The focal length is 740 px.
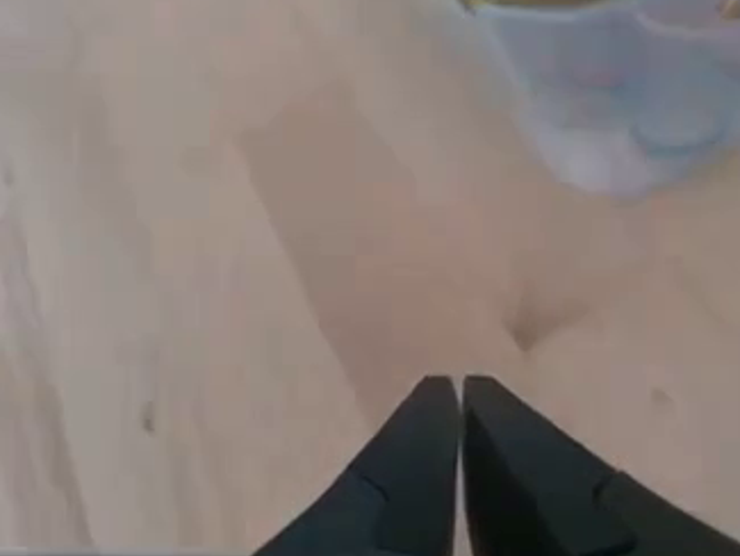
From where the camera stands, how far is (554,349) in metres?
0.195

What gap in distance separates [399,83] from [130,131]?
115 millimetres

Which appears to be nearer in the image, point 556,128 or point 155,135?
point 556,128

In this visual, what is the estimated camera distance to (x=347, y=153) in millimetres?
252

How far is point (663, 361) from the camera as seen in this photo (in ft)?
0.600

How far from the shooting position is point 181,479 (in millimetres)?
220

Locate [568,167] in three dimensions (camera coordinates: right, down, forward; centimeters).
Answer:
(5.8, -3.2, 21.8)

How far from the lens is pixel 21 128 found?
0.330 meters

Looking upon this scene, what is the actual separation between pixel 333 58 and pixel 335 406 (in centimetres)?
13.4

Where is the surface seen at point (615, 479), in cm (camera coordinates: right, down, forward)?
(2.5, 2.0, 7.3)

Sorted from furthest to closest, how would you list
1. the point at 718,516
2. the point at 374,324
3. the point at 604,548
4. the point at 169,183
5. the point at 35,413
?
the point at 169,183, the point at 35,413, the point at 374,324, the point at 718,516, the point at 604,548

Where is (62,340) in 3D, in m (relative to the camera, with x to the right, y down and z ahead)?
(-0.109, 0.022, 0.264)

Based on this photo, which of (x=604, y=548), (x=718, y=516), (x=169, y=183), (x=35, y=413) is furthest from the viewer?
(x=169, y=183)

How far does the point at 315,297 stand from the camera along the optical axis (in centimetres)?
23.1

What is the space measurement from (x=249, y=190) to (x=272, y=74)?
5.2 centimetres

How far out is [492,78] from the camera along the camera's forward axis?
24.2 centimetres

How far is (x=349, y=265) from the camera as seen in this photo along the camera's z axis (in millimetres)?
232

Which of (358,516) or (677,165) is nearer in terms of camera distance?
(358,516)

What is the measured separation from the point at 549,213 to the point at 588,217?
11 millimetres

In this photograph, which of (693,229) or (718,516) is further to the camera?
(693,229)

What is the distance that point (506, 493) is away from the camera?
0.269 feet

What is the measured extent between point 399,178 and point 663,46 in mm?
100

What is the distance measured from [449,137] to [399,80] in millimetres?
33
